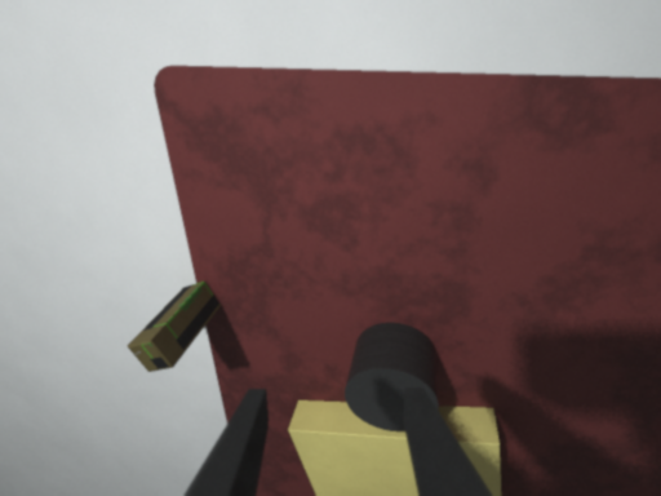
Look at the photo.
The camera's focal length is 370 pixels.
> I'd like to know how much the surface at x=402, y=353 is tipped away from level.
90°
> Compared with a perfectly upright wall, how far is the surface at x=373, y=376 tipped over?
89°
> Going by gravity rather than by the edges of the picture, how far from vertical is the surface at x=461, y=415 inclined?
0°
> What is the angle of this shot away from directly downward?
33°
